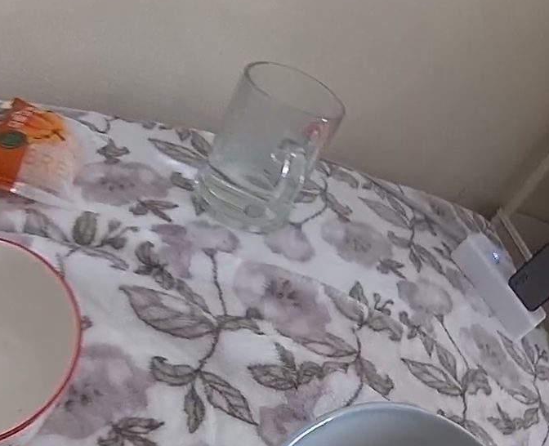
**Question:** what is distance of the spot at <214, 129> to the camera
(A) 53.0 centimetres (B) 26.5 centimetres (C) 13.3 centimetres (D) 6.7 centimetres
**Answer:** A

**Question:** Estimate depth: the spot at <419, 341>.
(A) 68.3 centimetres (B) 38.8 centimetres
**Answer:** B

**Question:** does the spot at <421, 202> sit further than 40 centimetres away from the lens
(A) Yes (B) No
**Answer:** A

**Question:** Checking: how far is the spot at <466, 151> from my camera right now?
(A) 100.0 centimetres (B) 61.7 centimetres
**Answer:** B

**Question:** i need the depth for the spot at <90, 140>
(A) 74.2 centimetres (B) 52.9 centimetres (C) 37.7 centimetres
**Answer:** C

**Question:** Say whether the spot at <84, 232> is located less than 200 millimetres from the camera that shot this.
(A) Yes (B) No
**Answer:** B

